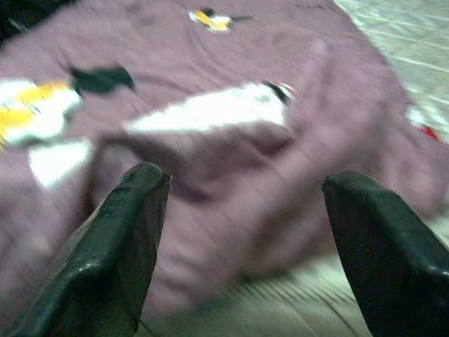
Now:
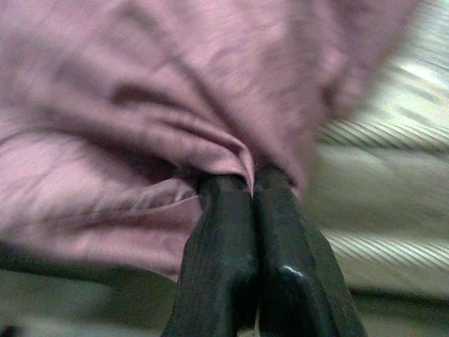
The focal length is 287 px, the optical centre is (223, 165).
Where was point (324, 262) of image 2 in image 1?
on the gripper
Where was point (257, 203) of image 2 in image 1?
on the gripper
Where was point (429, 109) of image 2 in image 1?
out of view
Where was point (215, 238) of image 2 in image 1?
on the gripper
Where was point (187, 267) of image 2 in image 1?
on the gripper
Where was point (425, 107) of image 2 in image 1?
out of view
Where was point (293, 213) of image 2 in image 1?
on the gripper
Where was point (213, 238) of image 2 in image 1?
on the gripper
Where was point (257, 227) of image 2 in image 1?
on the gripper
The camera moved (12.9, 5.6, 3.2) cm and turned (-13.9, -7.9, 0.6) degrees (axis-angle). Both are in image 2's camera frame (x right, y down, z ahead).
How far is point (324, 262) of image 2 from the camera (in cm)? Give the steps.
Same point in image 1: it moves with the camera, so can't triangulate
Depth ≈ 6.2 cm
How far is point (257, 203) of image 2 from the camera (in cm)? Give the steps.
Same point in image 1: it moves with the camera, so can't triangulate
Depth ≈ 7.5 cm
